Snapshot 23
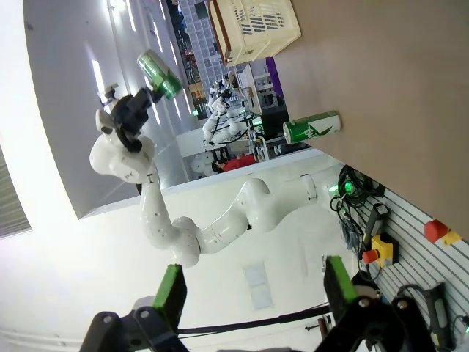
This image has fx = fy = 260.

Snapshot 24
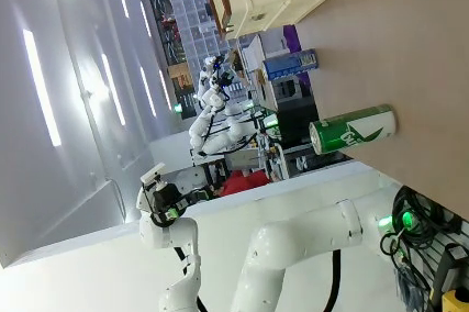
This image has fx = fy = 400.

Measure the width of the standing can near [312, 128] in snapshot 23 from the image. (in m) 0.051 meters.
